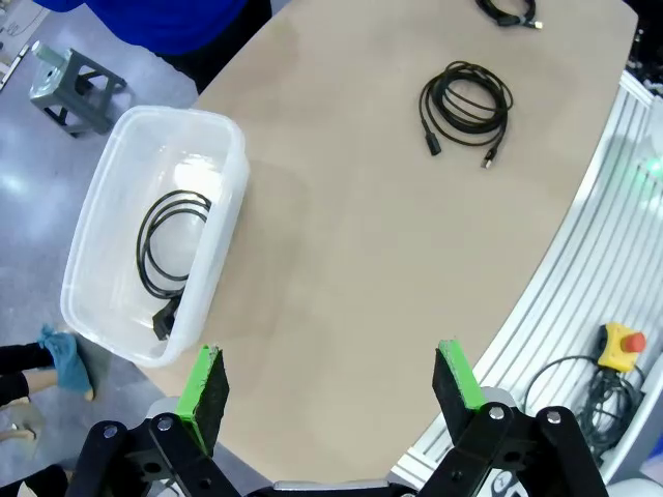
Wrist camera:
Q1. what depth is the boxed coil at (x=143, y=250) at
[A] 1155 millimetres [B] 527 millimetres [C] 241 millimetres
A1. [B] 527 millimetres

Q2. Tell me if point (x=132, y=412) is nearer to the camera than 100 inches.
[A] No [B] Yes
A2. [B] Yes

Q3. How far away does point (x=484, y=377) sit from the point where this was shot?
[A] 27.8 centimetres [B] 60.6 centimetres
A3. [B] 60.6 centimetres

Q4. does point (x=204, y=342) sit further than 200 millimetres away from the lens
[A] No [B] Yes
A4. [B] Yes

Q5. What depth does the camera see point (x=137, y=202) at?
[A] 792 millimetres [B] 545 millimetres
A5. [B] 545 millimetres

